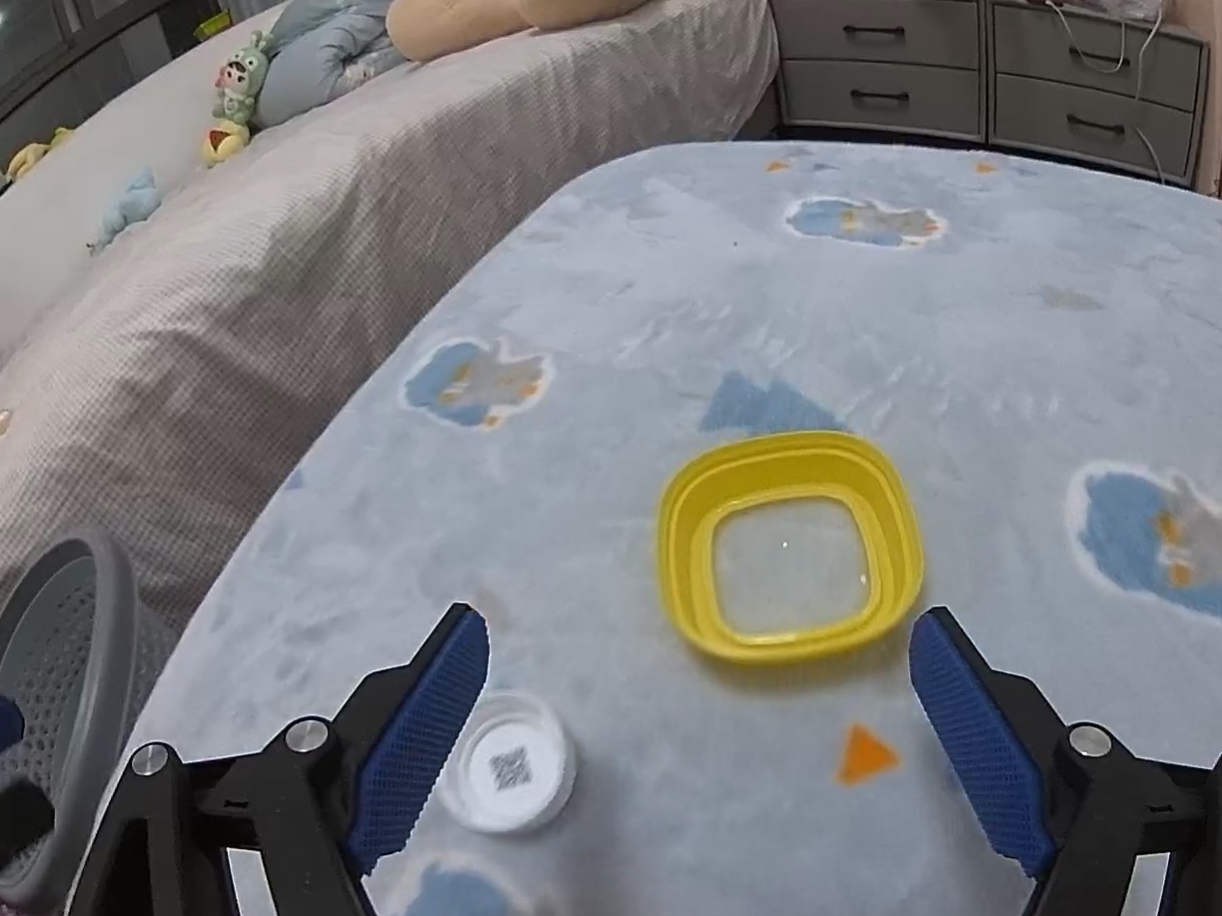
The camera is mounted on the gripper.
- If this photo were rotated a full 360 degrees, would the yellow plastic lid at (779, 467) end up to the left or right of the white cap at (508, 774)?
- Right
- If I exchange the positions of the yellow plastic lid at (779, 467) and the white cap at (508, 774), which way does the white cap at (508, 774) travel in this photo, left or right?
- Right
